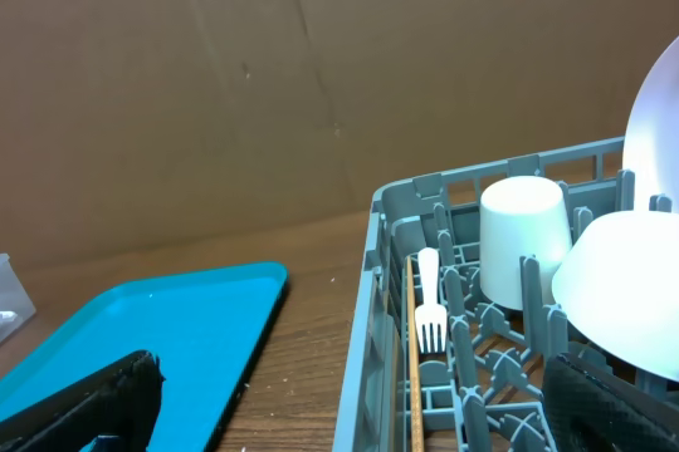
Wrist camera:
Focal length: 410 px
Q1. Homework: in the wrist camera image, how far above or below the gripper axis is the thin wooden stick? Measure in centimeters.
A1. down 15

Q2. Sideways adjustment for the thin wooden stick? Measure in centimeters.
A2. right 4

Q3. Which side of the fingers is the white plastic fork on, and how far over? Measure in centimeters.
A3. right 6

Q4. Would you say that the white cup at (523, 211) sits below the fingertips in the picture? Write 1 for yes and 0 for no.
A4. 0

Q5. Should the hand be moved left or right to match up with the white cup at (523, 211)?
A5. right

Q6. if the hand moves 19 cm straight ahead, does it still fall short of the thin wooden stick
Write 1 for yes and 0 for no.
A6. 0

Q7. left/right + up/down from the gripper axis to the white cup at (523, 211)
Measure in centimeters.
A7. right 12, down 4

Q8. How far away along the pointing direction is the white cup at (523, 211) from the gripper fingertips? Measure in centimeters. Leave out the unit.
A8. 19

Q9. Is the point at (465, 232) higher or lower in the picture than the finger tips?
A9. higher

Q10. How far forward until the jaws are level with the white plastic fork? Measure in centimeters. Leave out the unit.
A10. 20

